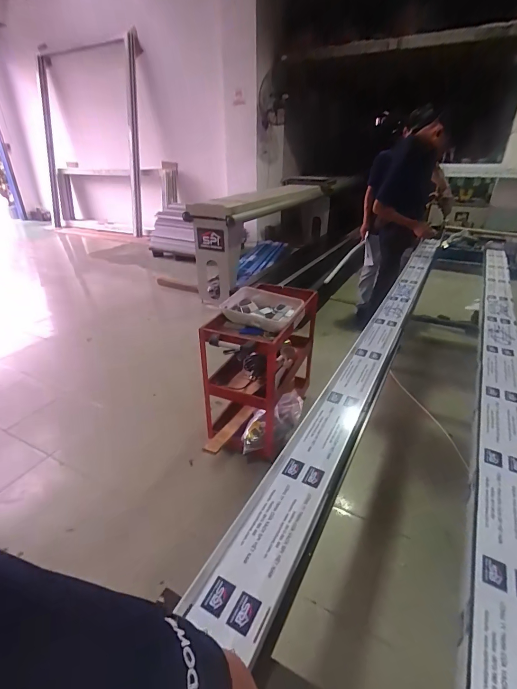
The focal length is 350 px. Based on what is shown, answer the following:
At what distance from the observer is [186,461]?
182.4 centimetres

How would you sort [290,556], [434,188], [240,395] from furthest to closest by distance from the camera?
[434,188] > [240,395] > [290,556]

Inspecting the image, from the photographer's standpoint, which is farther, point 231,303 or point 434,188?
point 434,188

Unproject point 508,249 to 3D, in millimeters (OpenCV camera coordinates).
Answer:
(1681, -636, 2344)

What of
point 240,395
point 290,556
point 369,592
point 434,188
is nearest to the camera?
point 290,556

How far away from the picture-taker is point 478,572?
50.1 cm

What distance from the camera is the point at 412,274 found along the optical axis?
1772mm

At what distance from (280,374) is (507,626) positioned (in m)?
1.332

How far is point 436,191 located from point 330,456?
246.7 cm

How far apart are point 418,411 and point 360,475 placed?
0.693 metres

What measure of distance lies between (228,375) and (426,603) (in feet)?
4.159

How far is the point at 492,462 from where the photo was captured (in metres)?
0.674

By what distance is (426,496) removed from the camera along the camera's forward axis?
5.252 feet

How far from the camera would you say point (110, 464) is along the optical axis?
6.439 feet

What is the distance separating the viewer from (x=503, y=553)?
52.2cm

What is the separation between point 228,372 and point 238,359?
90 mm

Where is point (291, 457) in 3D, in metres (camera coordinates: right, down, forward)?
(0.066, 0.222, 0.684)

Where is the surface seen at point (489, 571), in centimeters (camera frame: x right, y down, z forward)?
(33.1, 32.5, 50.0)

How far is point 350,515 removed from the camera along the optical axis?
5.195 feet

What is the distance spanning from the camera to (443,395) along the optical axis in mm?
2165

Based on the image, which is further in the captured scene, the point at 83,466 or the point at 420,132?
the point at 420,132

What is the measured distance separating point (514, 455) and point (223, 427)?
1327 millimetres

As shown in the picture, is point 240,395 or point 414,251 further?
point 414,251
